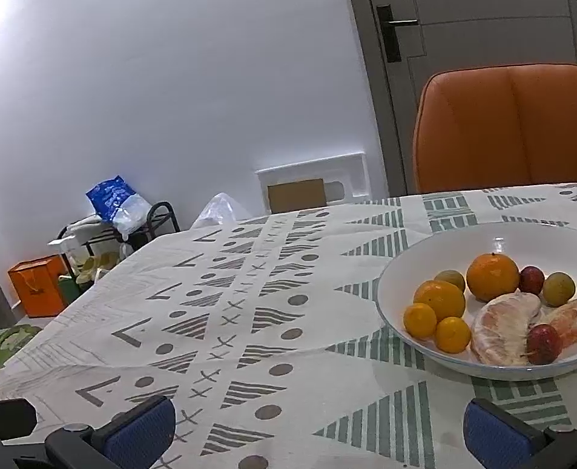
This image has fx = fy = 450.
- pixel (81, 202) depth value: 2.23 m
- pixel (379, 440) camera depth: 0.24 m
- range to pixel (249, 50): 1.75 m
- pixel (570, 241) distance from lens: 0.34 m
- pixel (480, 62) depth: 1.54 m
